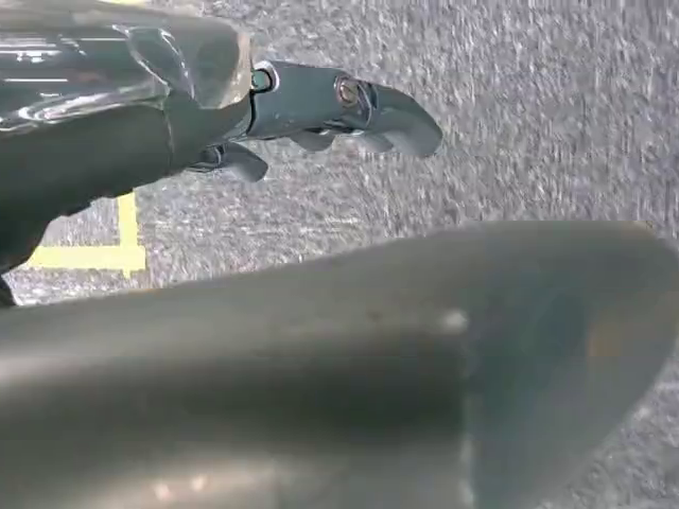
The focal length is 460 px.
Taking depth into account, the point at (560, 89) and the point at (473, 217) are 6 in apart.
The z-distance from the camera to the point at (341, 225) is 21 in.
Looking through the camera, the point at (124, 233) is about 26 in away.
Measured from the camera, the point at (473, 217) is 19 in away.
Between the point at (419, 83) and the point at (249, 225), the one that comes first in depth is the point at (419, 83).
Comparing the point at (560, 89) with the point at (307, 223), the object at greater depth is the point at (307, 223).
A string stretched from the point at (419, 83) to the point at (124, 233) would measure 18 in.
